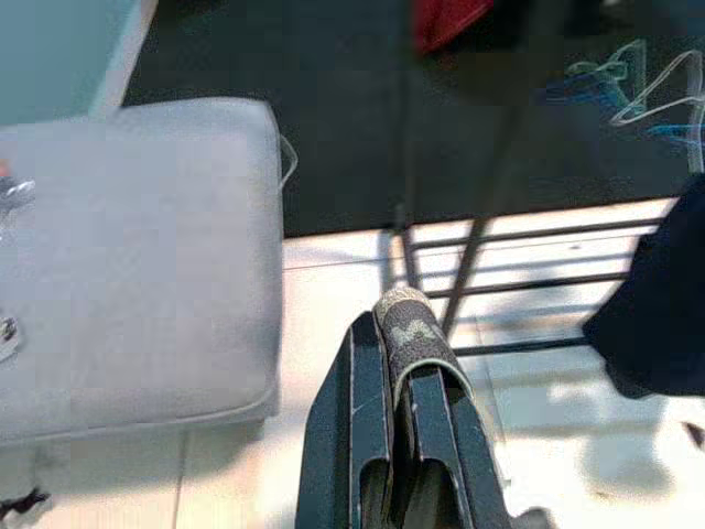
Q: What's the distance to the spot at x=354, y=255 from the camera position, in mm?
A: The distance between the lens and the spot at x=354, y=255 is 998 millimeters.
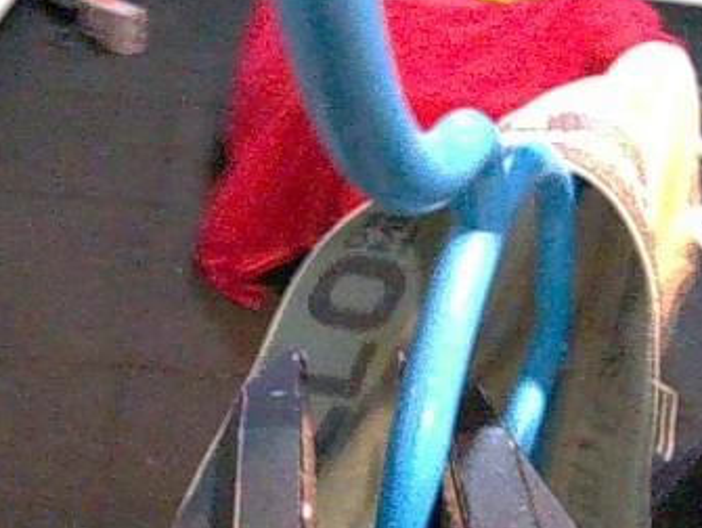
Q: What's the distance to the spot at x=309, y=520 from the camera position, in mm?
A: The distance between the lens and the spot at x=309, y=520 is 74 millimeters.
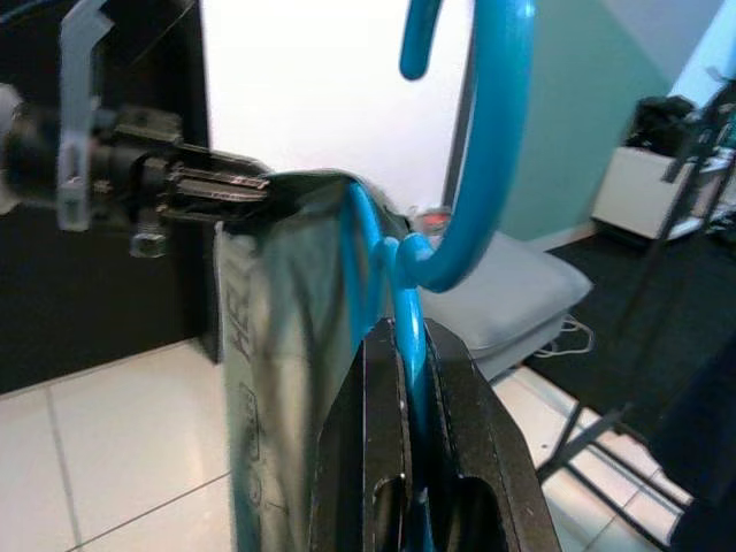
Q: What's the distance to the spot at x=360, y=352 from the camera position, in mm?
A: The distance between the lens and the spot at x=360, y=352 is 84 millimeters.
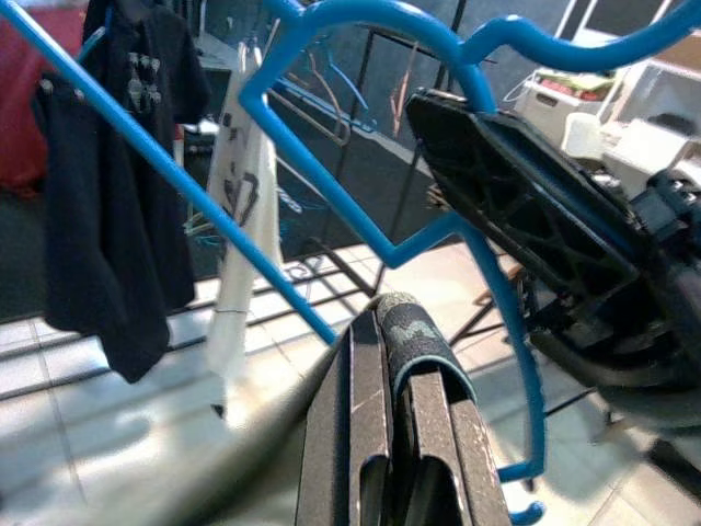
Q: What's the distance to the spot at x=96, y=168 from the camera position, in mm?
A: The distance between the lens and the spot at x=96, y=168 is 648 millimeters.
